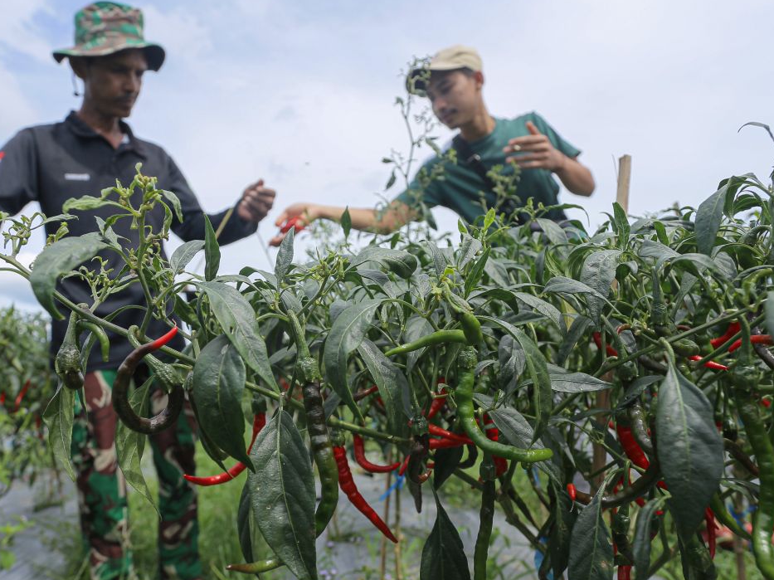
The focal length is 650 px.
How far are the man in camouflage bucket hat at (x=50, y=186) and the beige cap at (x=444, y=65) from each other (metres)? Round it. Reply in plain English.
The distance of the man in camouflage bucket hat at (x=50, y=186) from the beige cap at (x=444, y=65) is about 1.1 m.
